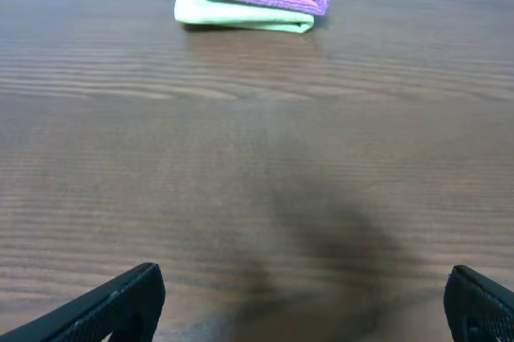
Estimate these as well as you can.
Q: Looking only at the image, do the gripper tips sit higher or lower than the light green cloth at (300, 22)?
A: lower
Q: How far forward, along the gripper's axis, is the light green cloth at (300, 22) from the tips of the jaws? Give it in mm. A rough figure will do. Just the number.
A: 324
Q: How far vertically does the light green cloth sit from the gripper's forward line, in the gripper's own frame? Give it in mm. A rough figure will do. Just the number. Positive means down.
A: -71
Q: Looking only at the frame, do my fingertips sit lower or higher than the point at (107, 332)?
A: higher
